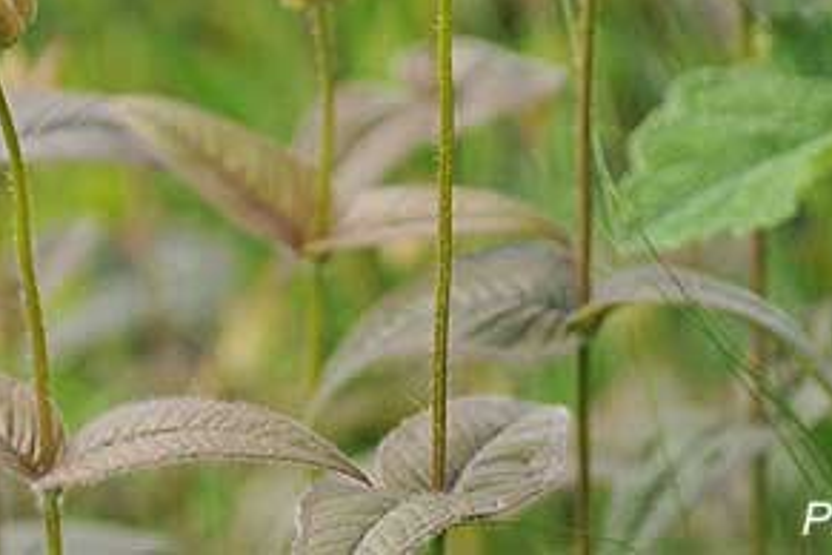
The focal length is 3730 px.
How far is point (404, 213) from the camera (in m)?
0.676
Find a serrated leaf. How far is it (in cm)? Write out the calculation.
Pixel: (187, 441)
Endpoints: (67, 447), (358, 467)
Size in the image = sqrt((358 - 67)**2 + (467 - 447)**2) = 292 px
Actual size ~ 4.7 cm
Depth = focal length * actual size / size in the image = 3730 * 4.7 / 292 = 60.0 cm
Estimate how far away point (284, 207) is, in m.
0.688
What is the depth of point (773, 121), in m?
0.692
